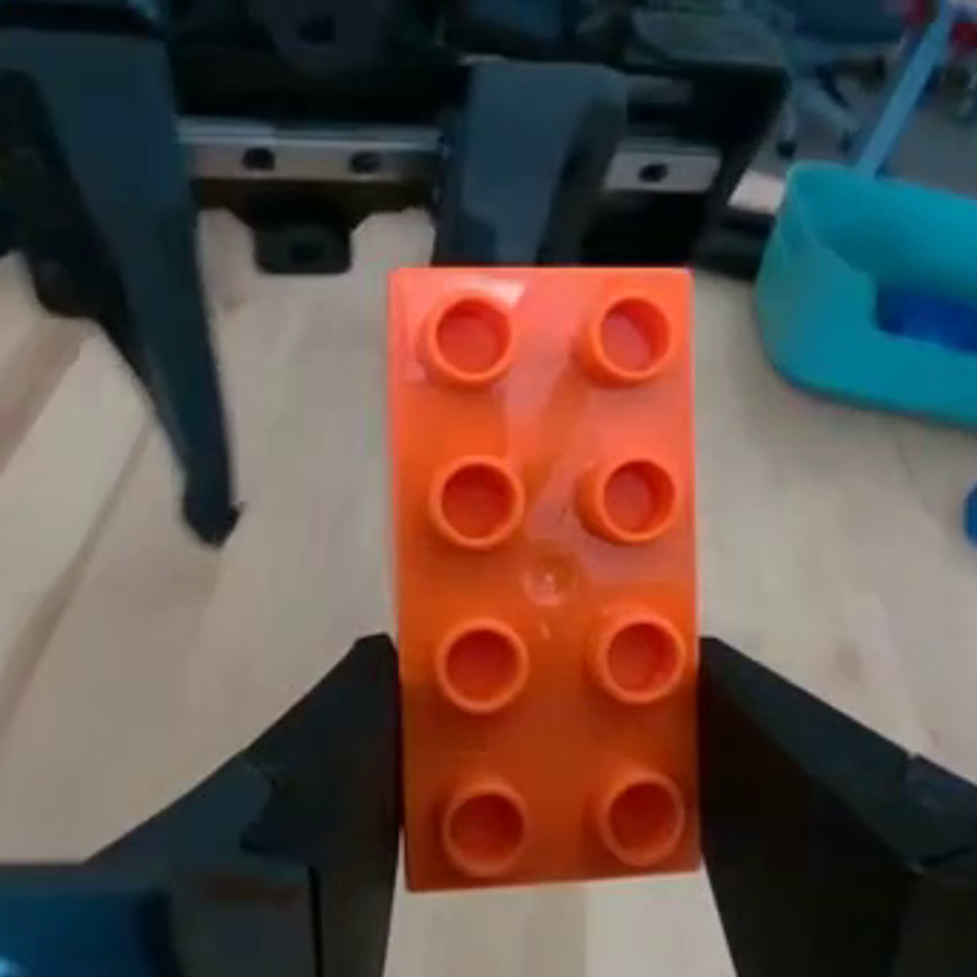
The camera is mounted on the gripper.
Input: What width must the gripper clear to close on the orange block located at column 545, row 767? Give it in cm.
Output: ~3cm
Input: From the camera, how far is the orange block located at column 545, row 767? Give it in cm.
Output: ~9cm
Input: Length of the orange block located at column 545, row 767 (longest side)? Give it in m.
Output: ~0.06m
